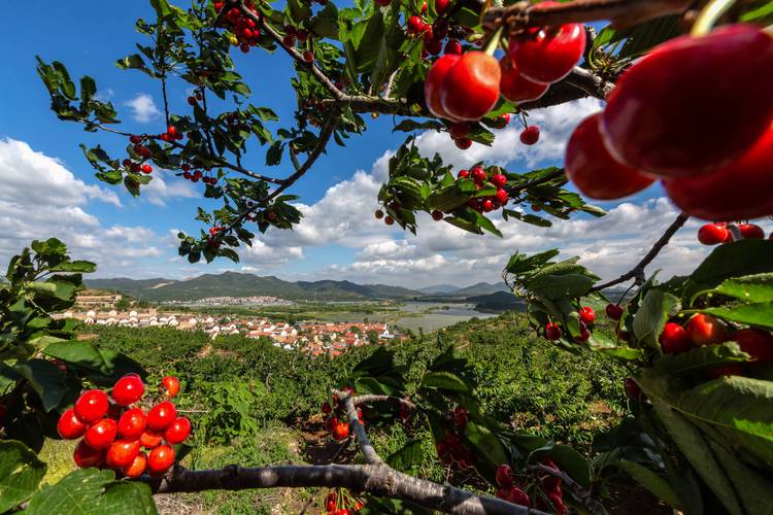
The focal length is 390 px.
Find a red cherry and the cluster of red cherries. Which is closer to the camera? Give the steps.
Red cherry: at (599, 166), depth ≈ 11.2 cm
Cluster of red cherries: at (126, 428), depth ≈ 21.7 cm
Depths: 11.2 < 21.7
Answer: red cherry
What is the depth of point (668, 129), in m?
0.095
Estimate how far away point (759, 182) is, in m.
0.097
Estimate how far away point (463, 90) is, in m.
0.132
